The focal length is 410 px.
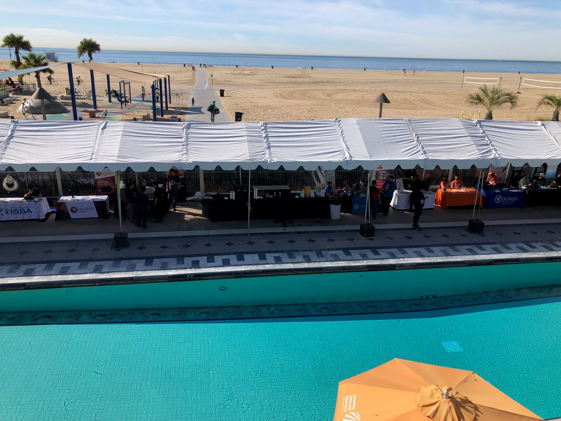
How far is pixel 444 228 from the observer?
13258 mm

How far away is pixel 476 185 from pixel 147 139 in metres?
10.7

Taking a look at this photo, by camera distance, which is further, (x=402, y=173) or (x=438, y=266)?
(x=402, y=173)

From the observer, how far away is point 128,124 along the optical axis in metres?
12.5

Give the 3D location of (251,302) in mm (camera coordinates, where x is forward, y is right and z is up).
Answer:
(9594, -679, -2155)

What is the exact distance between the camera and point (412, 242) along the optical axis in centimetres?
1206

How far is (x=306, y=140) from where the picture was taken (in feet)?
40.7

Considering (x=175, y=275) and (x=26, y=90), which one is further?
(x=26, y=90)

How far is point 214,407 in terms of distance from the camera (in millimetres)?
6453

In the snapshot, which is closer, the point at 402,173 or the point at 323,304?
the point at 323,304

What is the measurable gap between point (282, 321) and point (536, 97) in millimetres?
53719

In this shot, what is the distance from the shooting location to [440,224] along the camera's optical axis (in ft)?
44.3

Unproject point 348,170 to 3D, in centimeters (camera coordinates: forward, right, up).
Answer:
(1546, 257, 150)

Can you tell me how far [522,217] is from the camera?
47.0 ft

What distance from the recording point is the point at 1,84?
38219mm

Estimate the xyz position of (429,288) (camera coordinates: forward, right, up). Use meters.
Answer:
(10.27, 3.72, -1.95)

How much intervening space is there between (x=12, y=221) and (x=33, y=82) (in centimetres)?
5367

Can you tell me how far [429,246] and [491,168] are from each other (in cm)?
679

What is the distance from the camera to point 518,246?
38.8 feet

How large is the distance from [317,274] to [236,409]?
445cm

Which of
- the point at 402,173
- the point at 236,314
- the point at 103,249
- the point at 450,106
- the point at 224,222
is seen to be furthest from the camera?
the point at 450,106

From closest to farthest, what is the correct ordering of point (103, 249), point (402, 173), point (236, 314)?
1. point (236, 314)
2. point (103, 249)
3. point (402, 173)

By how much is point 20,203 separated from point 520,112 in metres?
41.1
